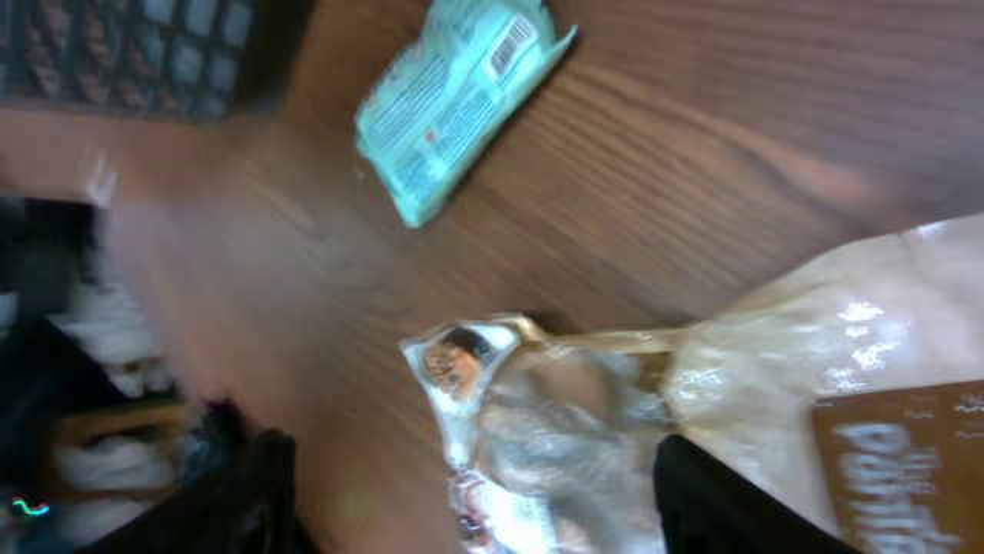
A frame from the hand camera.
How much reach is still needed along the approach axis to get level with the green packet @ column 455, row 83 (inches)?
7.6 in.
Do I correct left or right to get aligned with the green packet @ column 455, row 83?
Left.
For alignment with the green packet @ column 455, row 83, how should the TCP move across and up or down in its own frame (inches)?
Left 0.7 in, then up 2.2 in.
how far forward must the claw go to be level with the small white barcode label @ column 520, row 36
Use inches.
7.0 in.
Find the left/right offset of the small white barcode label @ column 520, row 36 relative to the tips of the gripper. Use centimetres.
Right 1.4 cm.
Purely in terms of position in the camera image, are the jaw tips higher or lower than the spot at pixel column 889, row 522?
Higher.
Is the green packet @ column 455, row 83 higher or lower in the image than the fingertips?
Higher.
